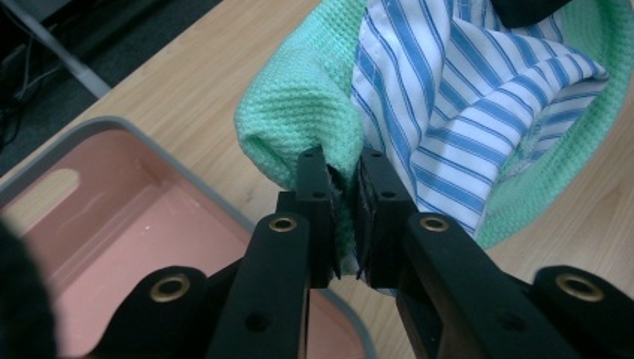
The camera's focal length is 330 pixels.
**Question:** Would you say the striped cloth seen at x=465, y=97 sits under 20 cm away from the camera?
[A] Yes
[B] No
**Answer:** [A]

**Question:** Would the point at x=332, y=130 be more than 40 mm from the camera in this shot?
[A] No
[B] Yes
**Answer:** [B]

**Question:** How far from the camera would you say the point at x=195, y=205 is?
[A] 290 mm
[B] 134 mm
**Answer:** [A]

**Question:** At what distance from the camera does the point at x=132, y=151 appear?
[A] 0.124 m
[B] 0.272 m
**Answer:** [B]

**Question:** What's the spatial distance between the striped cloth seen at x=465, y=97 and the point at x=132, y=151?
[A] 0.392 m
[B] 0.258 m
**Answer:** [B]

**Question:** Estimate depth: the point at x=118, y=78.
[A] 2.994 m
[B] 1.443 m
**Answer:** [B]

